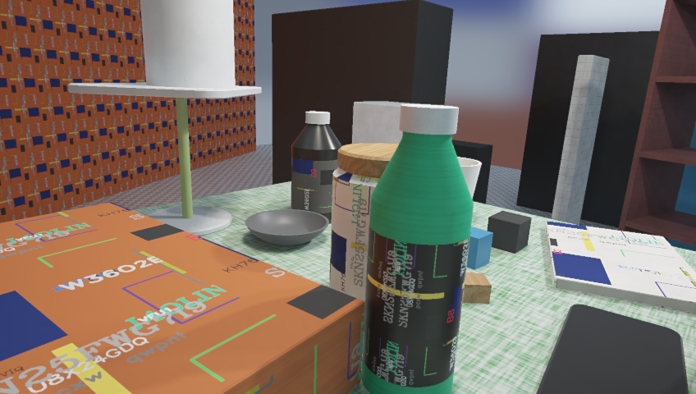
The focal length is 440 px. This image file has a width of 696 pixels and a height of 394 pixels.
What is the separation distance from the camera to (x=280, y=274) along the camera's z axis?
11.09 inches

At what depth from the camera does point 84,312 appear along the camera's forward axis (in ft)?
0.750

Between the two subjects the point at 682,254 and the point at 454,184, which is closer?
the point at 454,184

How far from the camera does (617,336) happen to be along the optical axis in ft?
1.032

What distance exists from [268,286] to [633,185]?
1.482 meters

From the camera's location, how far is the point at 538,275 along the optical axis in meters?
0.431

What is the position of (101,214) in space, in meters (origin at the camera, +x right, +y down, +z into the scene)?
(-0.214, 0.015, 0.383)

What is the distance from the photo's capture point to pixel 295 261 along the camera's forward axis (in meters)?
0.440

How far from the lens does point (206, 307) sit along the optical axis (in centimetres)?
23.8

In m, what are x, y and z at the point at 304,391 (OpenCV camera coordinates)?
(-0.022, 0.097, 0.221)

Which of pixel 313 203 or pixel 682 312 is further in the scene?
pixel 313 203

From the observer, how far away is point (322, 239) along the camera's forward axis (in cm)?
50.3

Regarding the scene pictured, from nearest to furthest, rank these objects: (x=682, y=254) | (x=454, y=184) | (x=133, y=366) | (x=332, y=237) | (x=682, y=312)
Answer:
(x=133, y=366)
(x=454, y=184)
(x=332, y=237)
(x=682, y=312)
(x=682, y=254)

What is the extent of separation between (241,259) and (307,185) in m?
0.245

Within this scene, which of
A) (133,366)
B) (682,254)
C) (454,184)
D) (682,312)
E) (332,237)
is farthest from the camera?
(682,254)

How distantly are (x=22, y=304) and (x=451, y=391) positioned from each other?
0.794 feet

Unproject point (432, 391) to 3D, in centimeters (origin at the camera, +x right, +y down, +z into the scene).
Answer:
(4.7, 10.8, 24.6)

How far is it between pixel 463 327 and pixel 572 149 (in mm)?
2002

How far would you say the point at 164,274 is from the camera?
0.275 meters

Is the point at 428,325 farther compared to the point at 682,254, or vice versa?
the point at 682,254

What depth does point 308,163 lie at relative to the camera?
1.746ft

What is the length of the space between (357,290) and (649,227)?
139.4cm

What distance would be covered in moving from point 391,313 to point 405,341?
0.017m
